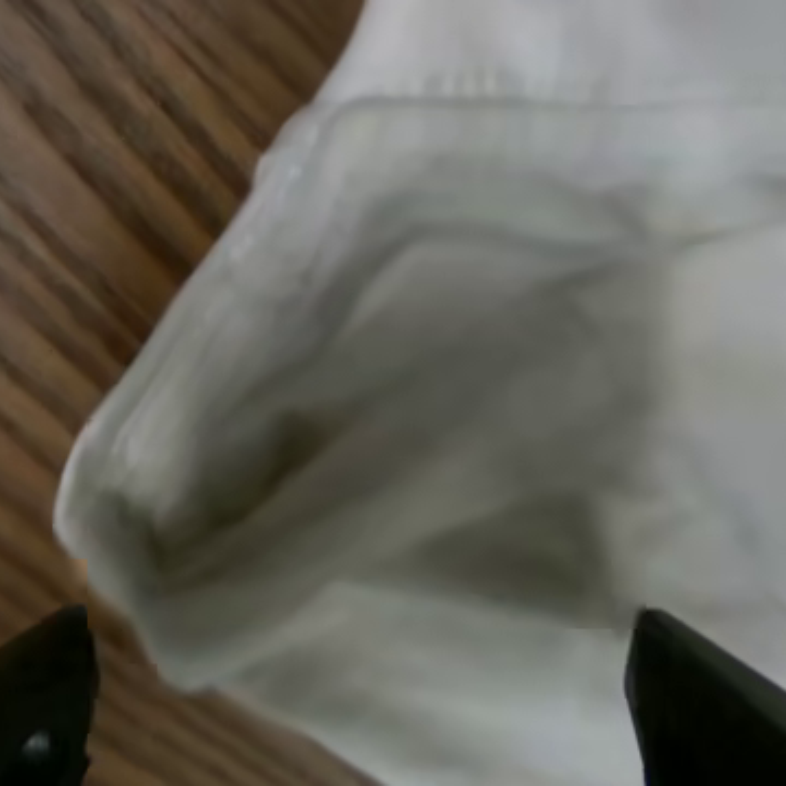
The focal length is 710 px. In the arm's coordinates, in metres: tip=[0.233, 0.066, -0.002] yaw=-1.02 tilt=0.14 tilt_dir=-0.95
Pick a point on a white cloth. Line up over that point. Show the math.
White cloth: pixel (601, 356)
Spot straight below the gripper: (352, 594)
Error right in the image: about 0.032 m
Error up in the image: about 0.037 m
Image right, in the arm's axes = (cos(yaw), sin(yaw)) = (cos(-1.02), sin(-1.02)) = (0.523, -0.852)
Image up, in the arm's axes = (-sin(yaw), cos(yaw)) = (0.852, 0.523)
Move = error right * image right + error up * image up = 0.032 * (0.523, -0.852) + 0.037 * (0.852, 0.523) = (0.048, -0.008) m
New position = tip + move = (0.233, 0.066) + (0.048, -0.008) = (0.281, 0.058) m
Length of the move = sqrt(0.048^2 + (-0.008)^2) = 0.049 m
Lined up already (within 0.02 m)? 0.049 >= 0.02, so no
